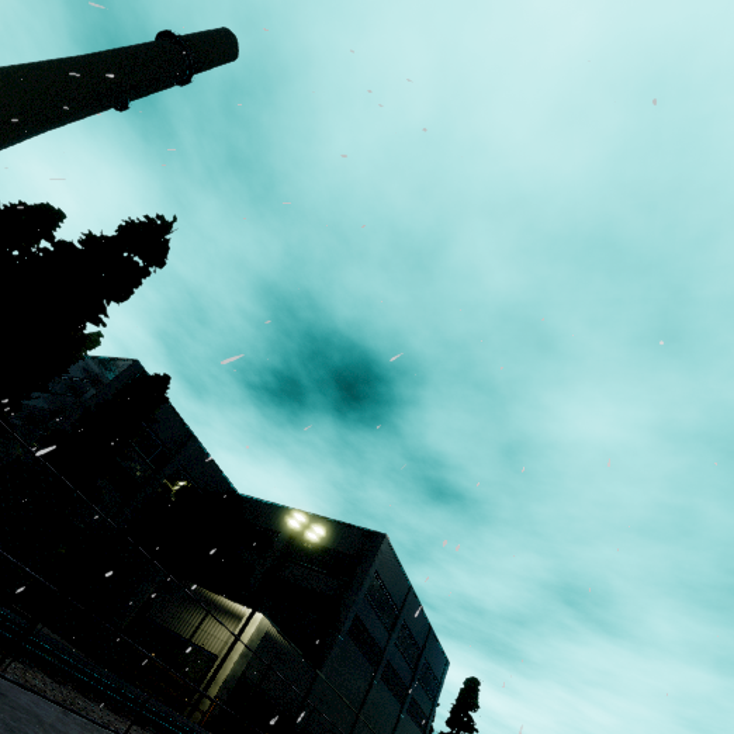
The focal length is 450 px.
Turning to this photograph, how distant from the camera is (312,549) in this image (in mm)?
35283

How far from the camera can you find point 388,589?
3519cm

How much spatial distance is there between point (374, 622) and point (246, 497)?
16.2 meters

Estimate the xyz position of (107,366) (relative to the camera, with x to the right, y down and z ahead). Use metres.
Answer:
(-19.69, 0.01, 34.79)

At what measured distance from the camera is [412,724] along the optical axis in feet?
133

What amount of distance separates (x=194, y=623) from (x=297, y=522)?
7.46 metres

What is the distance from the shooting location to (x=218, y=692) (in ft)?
68.3

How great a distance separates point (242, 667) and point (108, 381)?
20.8 m

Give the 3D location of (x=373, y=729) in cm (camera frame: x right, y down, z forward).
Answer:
(53, 2819, 3423)

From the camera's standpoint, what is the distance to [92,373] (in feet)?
114

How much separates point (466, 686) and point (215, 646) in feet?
173

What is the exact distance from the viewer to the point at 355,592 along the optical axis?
3095 cm

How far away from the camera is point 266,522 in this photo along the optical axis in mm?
38802

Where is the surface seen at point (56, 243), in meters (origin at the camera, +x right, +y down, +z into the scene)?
(-11.31, -4.47, 16.88)

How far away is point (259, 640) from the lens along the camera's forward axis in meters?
22.9

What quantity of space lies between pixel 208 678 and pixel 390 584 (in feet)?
56.0

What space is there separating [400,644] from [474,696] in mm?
32760

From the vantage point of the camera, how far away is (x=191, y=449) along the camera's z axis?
37.9 metres

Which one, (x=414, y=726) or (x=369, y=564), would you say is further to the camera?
(x=414, y=726)
